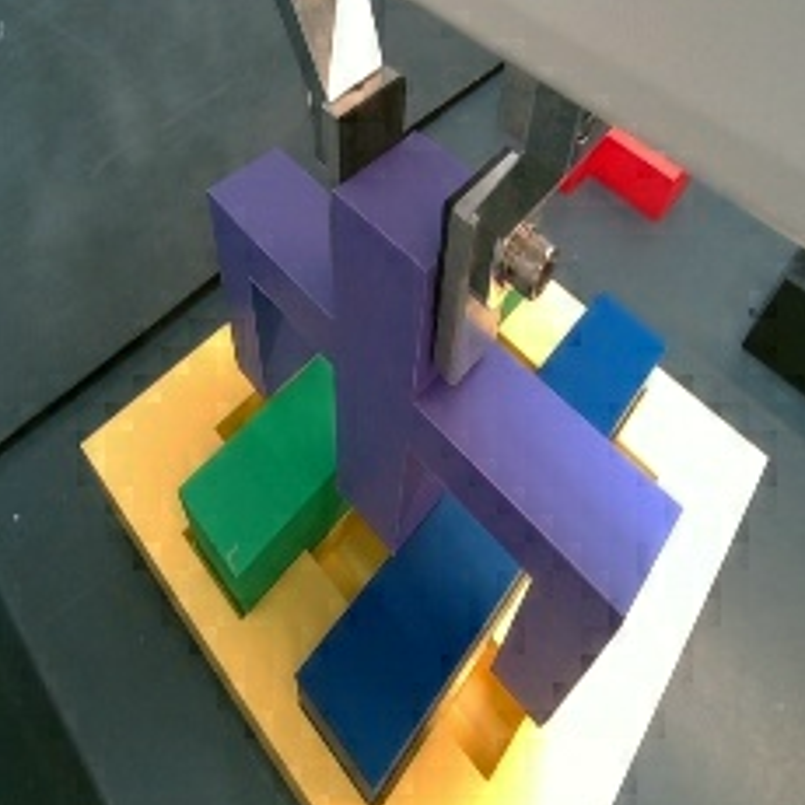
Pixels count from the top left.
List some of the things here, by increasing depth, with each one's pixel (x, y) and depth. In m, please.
blue block: [383, 670]; 0.178 m
green block: [267, 495]; 0.208 m
blue block: [603, 362]; 0.247 m
green block: [512, 299]; 0.289 m
red block: [649, 180]; 0.417 m

